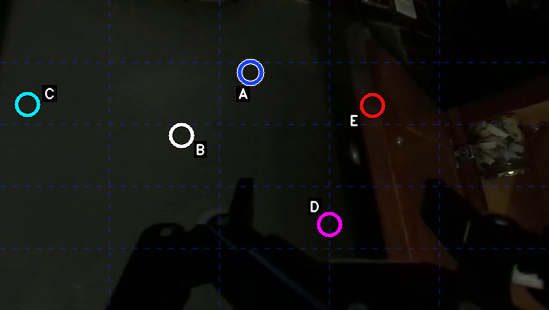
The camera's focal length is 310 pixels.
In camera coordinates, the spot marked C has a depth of thirty-one centimetres.
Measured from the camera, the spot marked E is twenty-five centimetres away.
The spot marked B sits thirty-eight centimetres from the camera.
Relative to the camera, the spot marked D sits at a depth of forty-seven centimetres.
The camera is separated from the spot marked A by forty-six centimetres.
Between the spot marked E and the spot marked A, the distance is twenty-five centimetres.
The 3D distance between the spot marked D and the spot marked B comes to twenty-five centimetres.
